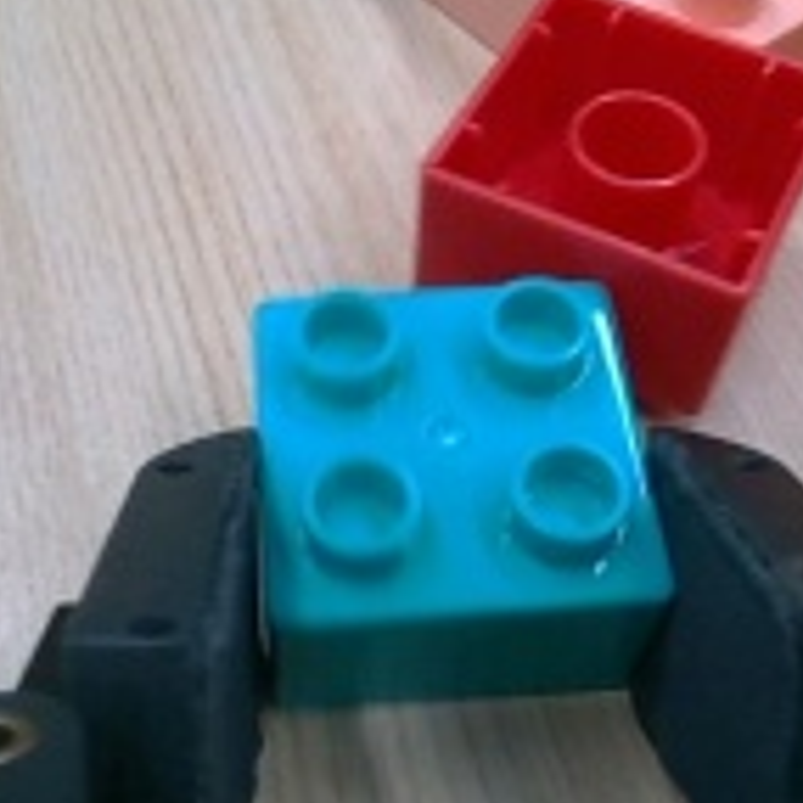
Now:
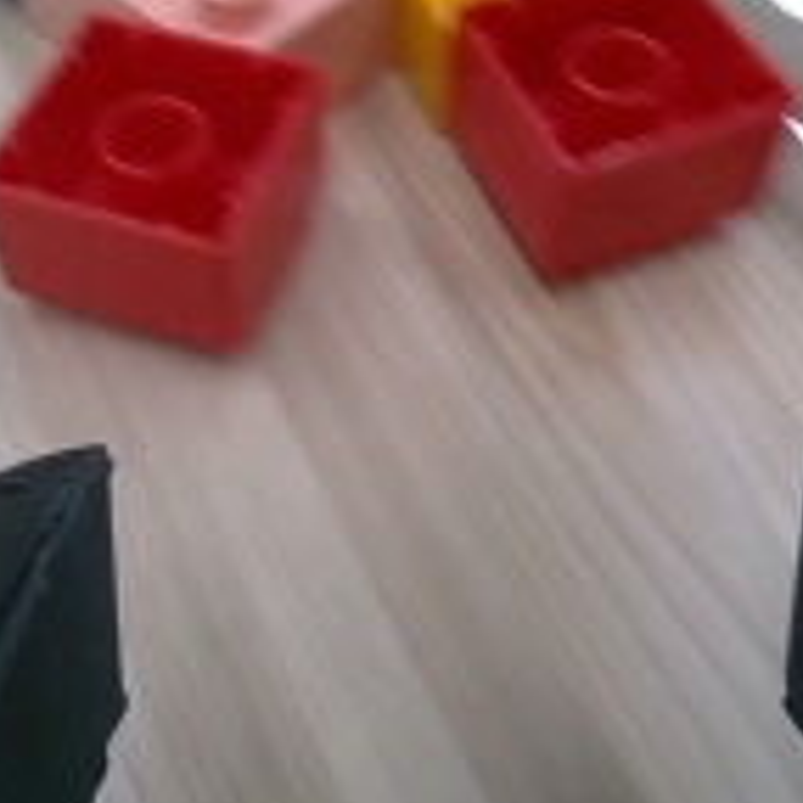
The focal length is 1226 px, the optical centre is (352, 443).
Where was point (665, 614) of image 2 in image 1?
out of view
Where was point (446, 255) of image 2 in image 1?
out of view
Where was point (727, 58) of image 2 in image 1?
out of view
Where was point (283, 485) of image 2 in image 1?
hidden
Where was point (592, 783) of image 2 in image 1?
out of view
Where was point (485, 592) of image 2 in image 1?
out of view
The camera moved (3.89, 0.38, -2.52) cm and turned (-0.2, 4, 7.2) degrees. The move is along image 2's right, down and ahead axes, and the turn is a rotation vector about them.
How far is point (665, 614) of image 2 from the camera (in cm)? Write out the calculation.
Match in image 1: out of view, so can't triangulate
Depth ≈ 13.3 cm
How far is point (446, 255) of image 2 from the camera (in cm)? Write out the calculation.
Match in image 1: out of view, so can't triangulate
Depth ≈ 16.0 cm
